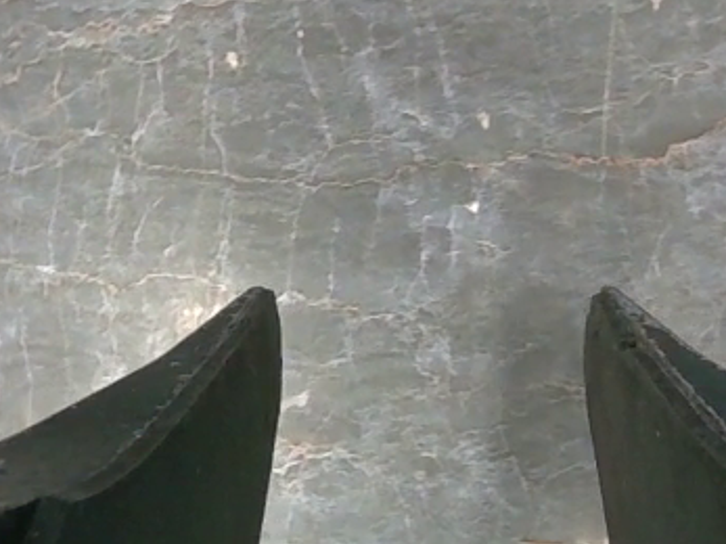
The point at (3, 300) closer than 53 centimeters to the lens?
Yes.
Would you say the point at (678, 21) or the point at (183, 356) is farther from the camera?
point at (678, 21)
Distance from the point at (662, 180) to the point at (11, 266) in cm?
18.0
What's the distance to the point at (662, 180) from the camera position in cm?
23.2
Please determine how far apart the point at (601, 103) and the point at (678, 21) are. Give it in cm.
3.1
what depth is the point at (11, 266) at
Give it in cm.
26.0
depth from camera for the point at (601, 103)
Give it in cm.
23.7
